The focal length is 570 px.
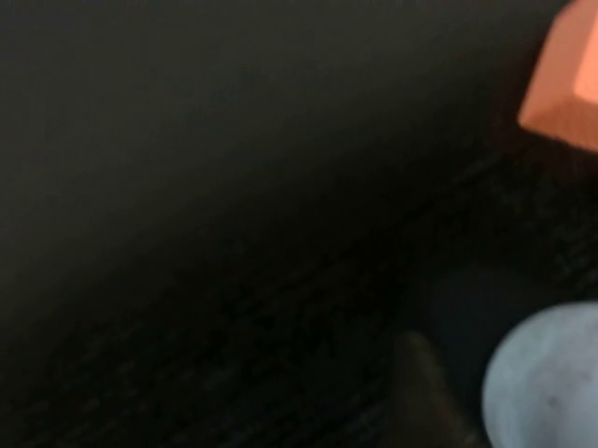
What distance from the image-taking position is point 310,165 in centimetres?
19.0

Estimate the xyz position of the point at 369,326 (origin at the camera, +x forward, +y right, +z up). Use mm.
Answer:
(184, 22, -31)

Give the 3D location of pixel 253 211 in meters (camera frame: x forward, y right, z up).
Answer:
(0.189, -0.016, 0.006)

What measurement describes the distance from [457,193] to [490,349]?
5.1 centimetres

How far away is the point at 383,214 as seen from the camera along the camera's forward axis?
188mm

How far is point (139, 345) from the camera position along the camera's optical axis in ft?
0.60

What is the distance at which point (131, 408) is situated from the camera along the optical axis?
7.18 inches

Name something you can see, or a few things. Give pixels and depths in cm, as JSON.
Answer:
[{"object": "orange block", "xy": [569, 84], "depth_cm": 15.9}, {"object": "light blue cup", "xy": [547, 378], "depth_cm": 17.5}]

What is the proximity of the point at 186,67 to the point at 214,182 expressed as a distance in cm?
4.1

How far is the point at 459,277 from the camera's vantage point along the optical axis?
18.5 centimetres

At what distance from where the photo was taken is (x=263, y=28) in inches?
7.72

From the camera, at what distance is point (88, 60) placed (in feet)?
0.64

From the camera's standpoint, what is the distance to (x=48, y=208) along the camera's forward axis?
190 millimetres

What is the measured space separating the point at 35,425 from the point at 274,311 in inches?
3.29

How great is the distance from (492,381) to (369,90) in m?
0.10
